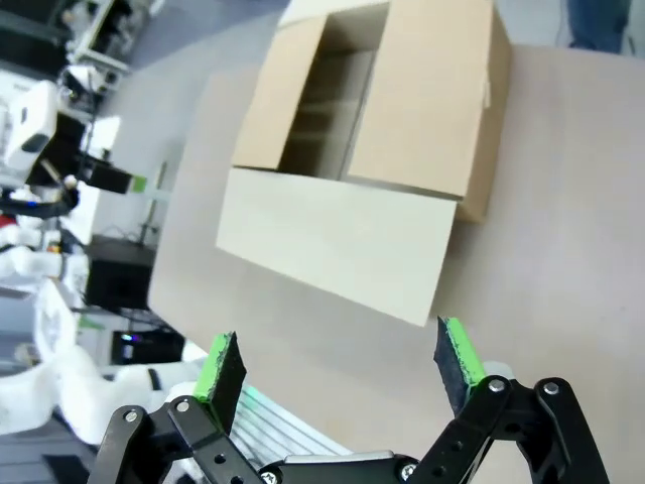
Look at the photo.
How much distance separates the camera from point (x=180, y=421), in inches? roughly 3.6 in
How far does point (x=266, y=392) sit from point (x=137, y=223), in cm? roughly 263.7 cm
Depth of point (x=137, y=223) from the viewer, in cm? roughly 273.9 cm
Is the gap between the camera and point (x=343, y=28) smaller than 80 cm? yes
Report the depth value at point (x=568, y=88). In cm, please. roughly 35.0 cm
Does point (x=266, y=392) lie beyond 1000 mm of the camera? no
